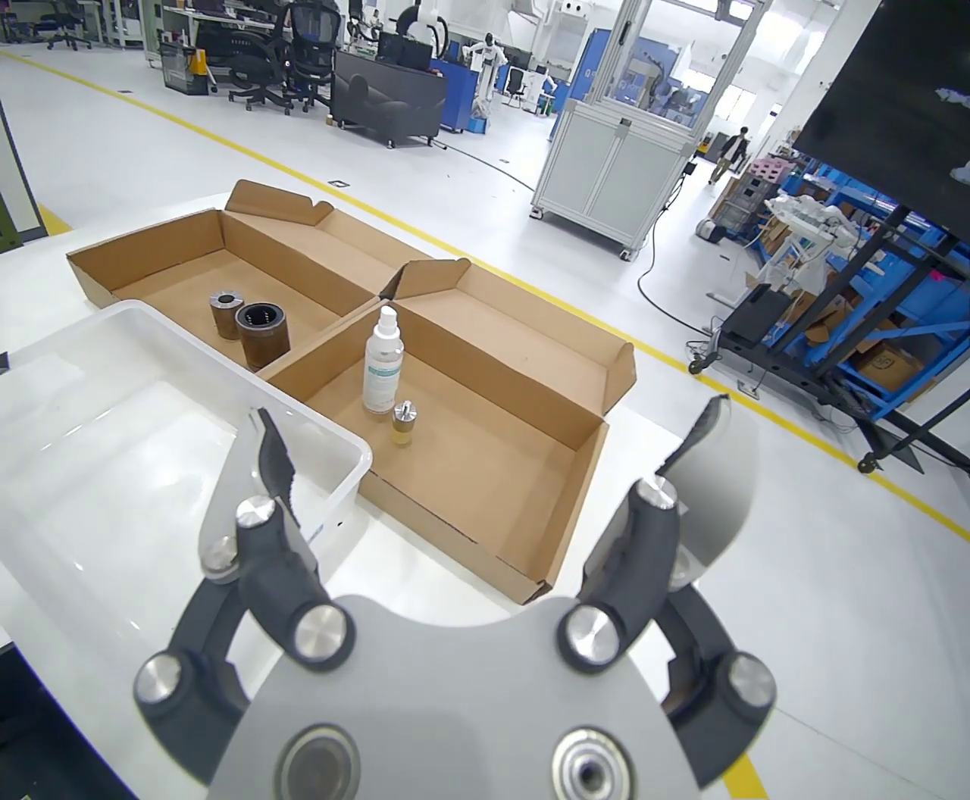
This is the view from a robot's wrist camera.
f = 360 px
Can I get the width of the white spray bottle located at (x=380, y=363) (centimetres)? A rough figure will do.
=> Measured across, the white spray bottle located at (x=380, y=363) comes to 4 cm.
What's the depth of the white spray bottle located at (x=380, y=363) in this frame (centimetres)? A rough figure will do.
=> The white spray bottle located at (x=380, y=363) has a depth from the camera of 38 cm.
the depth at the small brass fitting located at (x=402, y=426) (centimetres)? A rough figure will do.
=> In this image, the depth of the small brass fitting located at (x=402, y=426) is roughly 39 cm.
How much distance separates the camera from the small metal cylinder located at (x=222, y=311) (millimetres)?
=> The camera is separated from the small metal cylinder located at (x=222, y=311) by 428 mm.
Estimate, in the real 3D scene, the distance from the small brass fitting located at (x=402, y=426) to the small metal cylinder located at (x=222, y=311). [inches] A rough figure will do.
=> Measured point to point, the small brass fitting located at (x=402, y=426) and the small metal cylinder located at (x=222, y=311) are 10 in apart.
